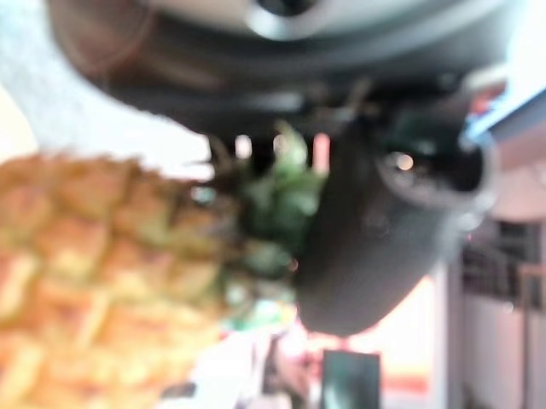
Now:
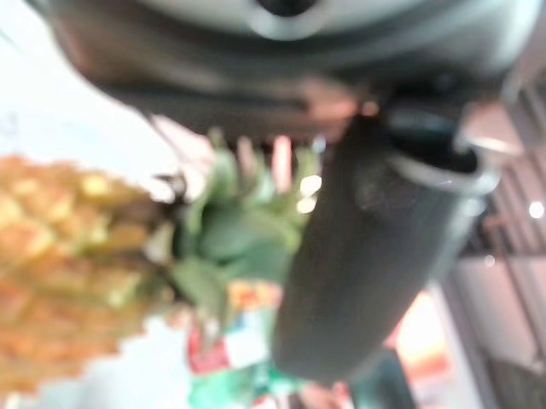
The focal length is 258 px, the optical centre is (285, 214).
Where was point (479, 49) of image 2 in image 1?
on the gripper
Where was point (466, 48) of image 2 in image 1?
on the gripper
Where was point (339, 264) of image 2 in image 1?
on the gripper
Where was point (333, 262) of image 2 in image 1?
on the gripper
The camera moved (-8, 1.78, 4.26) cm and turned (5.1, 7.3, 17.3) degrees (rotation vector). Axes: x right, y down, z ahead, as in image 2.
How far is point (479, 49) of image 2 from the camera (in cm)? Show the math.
Same point in image 1: it moves with the camera, so can't triangulate
Depth by eye ~ 4.2 cm
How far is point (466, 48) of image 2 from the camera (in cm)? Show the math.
Same point in image 1: it moves with the camera, so can't triangulate
Depth by eye ~ 4.2 cm
